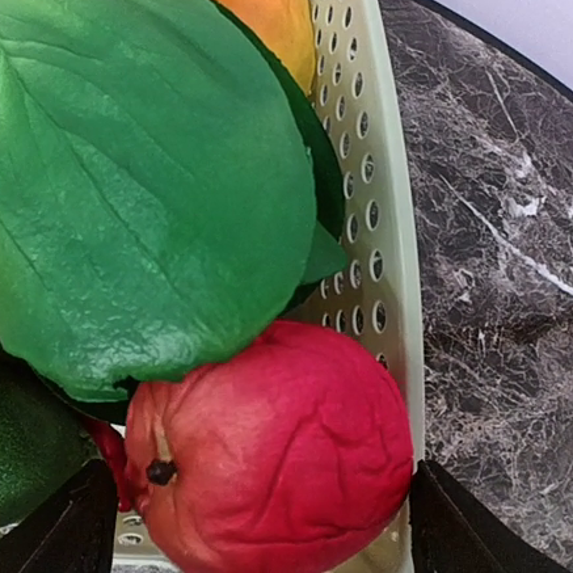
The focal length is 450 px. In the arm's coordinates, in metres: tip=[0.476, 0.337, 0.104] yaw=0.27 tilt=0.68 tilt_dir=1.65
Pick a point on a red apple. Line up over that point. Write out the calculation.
Red apple: at (269, 464)
Where the gripper would land: (263, 487)
Offset right in the picture ≈ -0.002 m
Offset up in the picture ≈ 0.011 m
Picture right, in the arm's axes = (cos(yaw), sin(yaw)) = (cos(0.27), sin(0.27)) = (0.964, 0.267)
Picture up, in the arm's axes = (-sin(yaw), cos(yaw)) = (-0.267, 0.964)
Move = offset right × picture right + offset up × picture up = -0.002 × (0.964, 0.267) + 0.011 × (-0.267, 0.964) = (-0.005, 0.010) m
Target = tip + move = (0.476, 0.337) + (-0.005, 0.010) = (0.471, 0.347) m
Length of the move = √((-0.005)² + 0.010²) = 0.011 m
Lined up before moving (within 0.02 m)? 0.011 < 0.02, so yes
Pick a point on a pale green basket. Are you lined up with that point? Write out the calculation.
Pale green basket: at (371, 300)
Where the gripper would land: (263, 487)
Offset right in the picture ≈ 0.036 m
Offset up in the picture ≈ 0.046 m
Picture right, in the arm's axes = (cos(yaw), sin(yaw)) = (cos(0.27), sin(0.27)) = (0.964, 0.267)
Picture up, in the arm's axes = (-sin(yaw), cos(yaw)) = (-0.267, 0.964)
Move = offset right × picture right + offset up × picture up = 0.036 × (0.964, 0.267) + 0.046 × (-0.267, 0.964) = (0.022, 0.054) m
Target = tip + move = (0.476, 0.337) + (0.022, 0.054) = (0.498, 0.391) m
Length of the move = √(0.022² + 0.054²) = 0.058 m
Lined up (within 0.02 m)? 0.058 ≥ 0.02, so no
